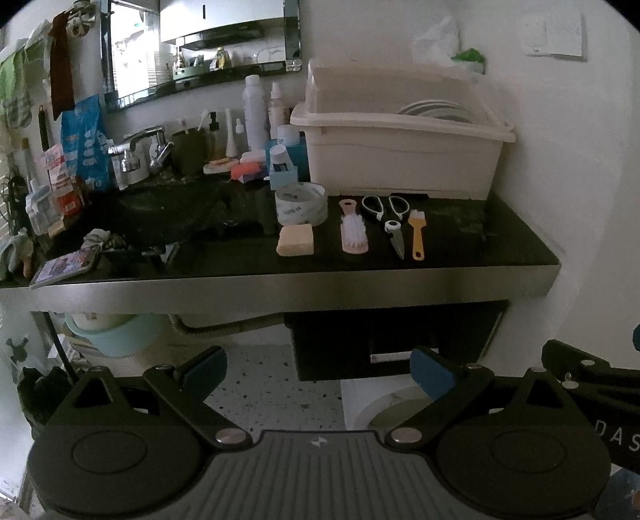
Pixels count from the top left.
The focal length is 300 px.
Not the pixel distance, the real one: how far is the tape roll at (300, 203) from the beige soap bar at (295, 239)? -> The distance from the tape roll at (300, 203) to the beige soap bar at (295, 239) is 6.7 cm.
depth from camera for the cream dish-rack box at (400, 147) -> Looking through the camera, the cream dish-rack box at (400, 147) is about 47.4 cm away.
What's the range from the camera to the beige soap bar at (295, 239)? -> The beige soap bar at (295, 239) appears at a camera distance of 39.8 cm.
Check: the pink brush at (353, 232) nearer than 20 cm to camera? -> no
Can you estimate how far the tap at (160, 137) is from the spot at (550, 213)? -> The Euclidean distance from the spot at (550, 213) to the tap at (160, 137) measures 90.9 cm.
